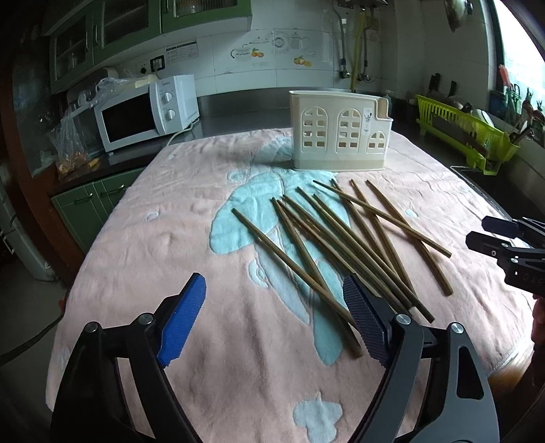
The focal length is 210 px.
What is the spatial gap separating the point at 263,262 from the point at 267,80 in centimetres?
108.2

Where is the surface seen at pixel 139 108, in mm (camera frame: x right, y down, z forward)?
(-553, -455, 637)

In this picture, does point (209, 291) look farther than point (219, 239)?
No

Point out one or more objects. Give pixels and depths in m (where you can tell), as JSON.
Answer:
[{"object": "cream utensil holder", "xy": [341, 131], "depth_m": 0.327}, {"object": "pink towel", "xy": [170, 239], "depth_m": 0.253}, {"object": "white microwave", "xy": [146, 112], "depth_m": 0.655}, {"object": "green dish rack", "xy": [467, 133]}]

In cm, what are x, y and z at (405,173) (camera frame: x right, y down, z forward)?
(26.7, -9.5, 36.2)

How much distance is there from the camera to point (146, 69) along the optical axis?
768 millimetres

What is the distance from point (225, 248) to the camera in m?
0.240

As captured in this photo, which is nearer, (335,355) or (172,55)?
(335,355)

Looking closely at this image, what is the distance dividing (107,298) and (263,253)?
202 millimetres

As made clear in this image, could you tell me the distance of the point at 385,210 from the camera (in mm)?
283

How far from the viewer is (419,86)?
0.841 meters

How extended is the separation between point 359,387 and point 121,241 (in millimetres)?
337

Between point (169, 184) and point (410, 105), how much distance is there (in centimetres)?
116.7

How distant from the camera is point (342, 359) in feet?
0.453

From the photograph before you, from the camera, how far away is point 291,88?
3.234 feet

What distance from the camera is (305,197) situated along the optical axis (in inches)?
12.22

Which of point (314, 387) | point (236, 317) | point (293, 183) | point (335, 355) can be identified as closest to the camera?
point (314, 387)

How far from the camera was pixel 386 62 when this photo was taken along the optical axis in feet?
2.750
